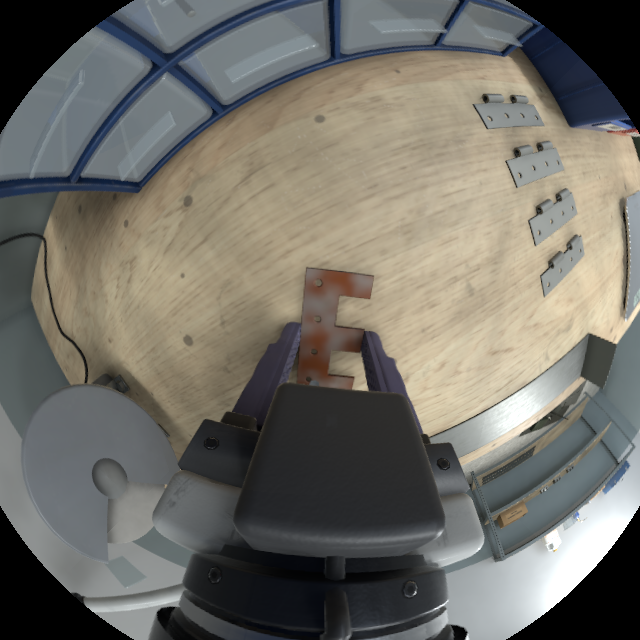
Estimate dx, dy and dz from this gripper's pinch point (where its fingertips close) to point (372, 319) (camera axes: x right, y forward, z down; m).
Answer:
(0.030, -0.006, -0.013)

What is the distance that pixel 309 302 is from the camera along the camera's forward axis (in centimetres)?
15.7

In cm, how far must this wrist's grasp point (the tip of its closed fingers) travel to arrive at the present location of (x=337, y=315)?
1.7

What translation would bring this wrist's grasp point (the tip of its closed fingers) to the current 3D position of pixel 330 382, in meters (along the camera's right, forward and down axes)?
(0.000, 0.011, 0.039)

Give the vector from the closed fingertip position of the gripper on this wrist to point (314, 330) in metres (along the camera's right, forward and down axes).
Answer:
(-0.013, -0.004, -0.005)

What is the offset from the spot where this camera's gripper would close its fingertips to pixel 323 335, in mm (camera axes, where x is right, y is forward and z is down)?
(-6, -3, -1)

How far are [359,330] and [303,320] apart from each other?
0.136 feet

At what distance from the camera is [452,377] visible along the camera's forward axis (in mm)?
178

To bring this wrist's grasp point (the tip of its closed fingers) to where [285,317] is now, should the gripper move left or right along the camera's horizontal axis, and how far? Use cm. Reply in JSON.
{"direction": "left", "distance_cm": 3.5}

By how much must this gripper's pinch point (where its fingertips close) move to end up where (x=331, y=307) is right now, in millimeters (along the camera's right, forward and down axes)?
(-1, -11, -21)

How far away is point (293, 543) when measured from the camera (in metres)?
0.018

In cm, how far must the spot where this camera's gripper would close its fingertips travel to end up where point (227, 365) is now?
9.8

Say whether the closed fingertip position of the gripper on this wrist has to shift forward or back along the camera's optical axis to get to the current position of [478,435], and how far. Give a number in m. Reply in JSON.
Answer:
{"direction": "forward", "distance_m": 0.040}

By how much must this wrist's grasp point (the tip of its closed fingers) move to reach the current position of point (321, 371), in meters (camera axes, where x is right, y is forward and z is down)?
(-0.008, 0.008, 0.029)

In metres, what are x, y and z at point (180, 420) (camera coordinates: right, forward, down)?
(-0.180, 0.228, 0.129)

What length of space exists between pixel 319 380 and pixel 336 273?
8.8 cm

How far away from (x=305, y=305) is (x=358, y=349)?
0.052 m

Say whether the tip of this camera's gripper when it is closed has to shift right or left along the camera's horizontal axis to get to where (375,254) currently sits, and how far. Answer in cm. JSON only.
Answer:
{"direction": "right", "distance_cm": 2.9}

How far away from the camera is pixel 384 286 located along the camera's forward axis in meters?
0.152

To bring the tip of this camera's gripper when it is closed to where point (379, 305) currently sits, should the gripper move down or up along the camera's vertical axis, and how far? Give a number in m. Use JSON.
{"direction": "up", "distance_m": 0.023}
